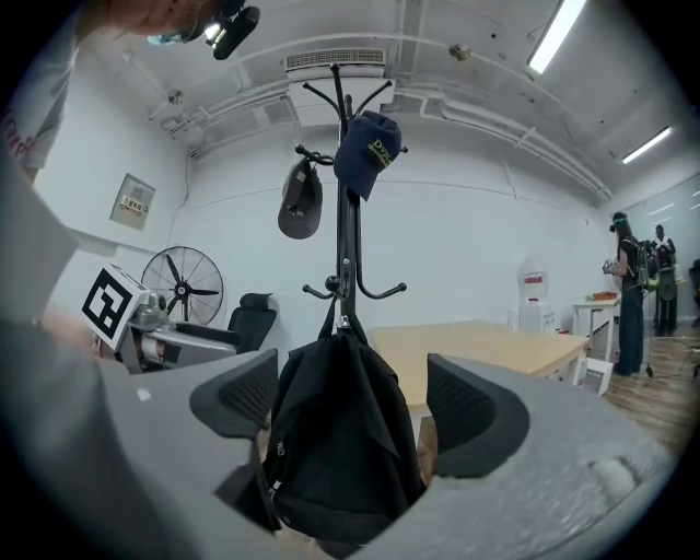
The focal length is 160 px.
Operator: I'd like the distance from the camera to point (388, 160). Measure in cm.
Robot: It's roughly 32.4 cm from the lens.
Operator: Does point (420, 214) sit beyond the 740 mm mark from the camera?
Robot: yes
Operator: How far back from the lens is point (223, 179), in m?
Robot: 1.539 m or so.
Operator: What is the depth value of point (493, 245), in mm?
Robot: About 1341 mm from the camera.
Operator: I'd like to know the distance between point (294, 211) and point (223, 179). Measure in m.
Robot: Somewhere around 1.947 m.
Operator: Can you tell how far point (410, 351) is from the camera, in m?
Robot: About 0.716 m from the camera.
